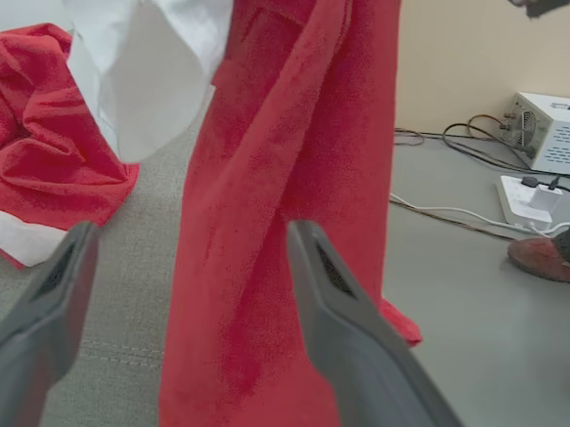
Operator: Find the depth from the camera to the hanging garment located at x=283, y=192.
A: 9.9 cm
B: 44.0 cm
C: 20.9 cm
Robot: C: 20.9 cm
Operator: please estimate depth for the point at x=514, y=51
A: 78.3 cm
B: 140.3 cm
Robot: B: 140.3 cm
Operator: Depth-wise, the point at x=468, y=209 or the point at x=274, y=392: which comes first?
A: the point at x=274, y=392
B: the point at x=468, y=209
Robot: A: the point at x=274, y=392
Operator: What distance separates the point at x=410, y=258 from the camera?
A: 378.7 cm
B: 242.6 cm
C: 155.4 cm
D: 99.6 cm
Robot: D: 99.6 cm
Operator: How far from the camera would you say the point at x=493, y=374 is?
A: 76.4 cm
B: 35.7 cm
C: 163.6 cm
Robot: A: 76.4 cm
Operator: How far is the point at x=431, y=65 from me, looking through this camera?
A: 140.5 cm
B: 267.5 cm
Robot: A: 140.5 cm
